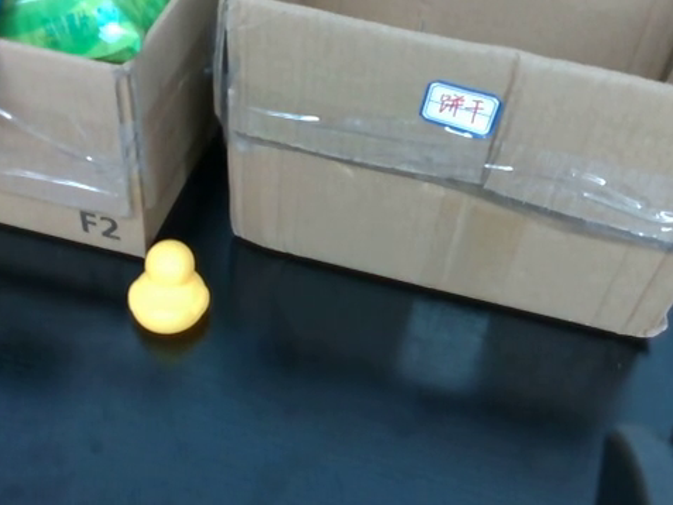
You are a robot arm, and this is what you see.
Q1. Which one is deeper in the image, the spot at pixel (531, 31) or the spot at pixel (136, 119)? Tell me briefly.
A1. The farther one is the spot at pixel (531, 31).

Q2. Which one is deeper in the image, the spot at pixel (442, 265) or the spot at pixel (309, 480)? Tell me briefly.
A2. The farther one is the spot at pixel (442, 265).

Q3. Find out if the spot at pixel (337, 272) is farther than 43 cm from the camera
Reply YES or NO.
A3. YES

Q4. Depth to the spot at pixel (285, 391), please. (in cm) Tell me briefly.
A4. 49 cm, roughly.

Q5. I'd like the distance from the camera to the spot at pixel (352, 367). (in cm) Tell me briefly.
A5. Looks like 51 cm.

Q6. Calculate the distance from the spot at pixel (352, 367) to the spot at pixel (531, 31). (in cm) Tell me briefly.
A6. Around 27 cm, point to point.

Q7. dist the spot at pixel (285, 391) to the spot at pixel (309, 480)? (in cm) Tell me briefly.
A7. It's about 6 cm.

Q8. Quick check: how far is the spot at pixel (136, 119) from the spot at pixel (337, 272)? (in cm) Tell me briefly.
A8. The distance is about 17 cm.

